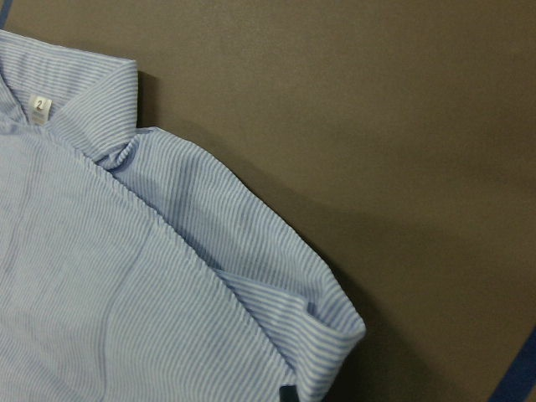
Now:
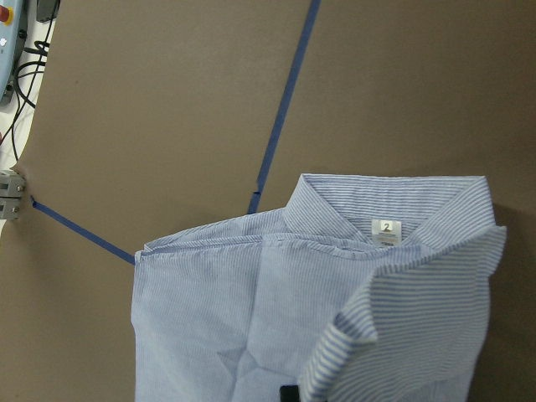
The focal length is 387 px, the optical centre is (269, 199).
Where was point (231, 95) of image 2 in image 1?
out of view
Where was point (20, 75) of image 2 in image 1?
out of view
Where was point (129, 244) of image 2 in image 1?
out of view
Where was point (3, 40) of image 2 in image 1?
out of view
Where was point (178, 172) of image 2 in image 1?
out of view
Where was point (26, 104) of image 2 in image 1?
out of view
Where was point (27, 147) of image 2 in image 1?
out of view
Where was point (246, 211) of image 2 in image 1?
out of view
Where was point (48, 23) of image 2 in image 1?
out of view
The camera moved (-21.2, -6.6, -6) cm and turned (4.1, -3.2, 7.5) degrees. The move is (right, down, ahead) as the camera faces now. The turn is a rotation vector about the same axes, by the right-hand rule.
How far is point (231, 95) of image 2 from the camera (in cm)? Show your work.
In image 1: out of view, so can't triangulate
Estimated depth ≈ 40.1 cm
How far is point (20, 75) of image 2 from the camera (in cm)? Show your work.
In image 1: out of view, so can't triangulate
Estimated depth ≈ 76.3 cm
